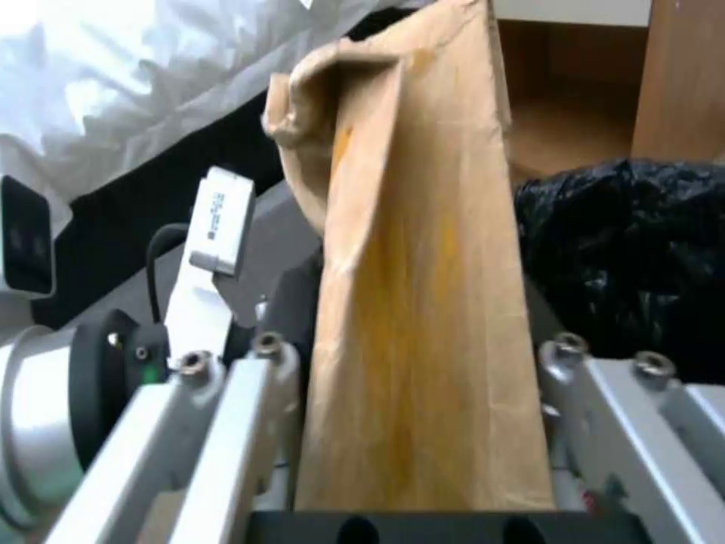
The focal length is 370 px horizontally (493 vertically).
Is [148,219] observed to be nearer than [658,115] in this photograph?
No

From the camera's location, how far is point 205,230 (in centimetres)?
19.5

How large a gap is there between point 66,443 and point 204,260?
0.270 feet

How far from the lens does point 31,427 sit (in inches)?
6.20

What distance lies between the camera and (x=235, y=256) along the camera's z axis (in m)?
0.198

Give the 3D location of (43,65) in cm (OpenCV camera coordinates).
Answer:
(-42.6, -20.9, 49.1)

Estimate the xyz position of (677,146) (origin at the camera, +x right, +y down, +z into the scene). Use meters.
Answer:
(0.518, -0.159, 0.611)

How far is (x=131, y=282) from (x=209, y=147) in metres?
0.235

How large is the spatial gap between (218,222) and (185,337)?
0.048 m

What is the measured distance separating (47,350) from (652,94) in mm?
694

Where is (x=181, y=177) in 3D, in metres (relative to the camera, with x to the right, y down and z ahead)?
(-0.319, -0.128, 0.645)

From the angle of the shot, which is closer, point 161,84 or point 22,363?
point 22,363

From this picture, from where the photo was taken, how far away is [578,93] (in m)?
0.841

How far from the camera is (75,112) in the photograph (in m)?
0.514

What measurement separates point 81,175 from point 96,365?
0.510 metres

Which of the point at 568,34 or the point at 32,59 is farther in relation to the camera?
the point at 568,34

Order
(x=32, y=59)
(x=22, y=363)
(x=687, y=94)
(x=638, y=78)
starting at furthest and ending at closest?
1. (x=638, y=78)
2. (x=687, y=94)
3. (x=32, y=59)
4. (x=22, y=363)

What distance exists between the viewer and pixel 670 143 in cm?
59.4

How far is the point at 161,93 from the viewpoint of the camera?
565 mm

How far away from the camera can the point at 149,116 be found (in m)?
0.567

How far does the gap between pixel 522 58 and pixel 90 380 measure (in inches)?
38.49

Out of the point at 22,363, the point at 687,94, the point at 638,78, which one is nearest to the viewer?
the point at 22,363

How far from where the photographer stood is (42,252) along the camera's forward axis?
0.195m
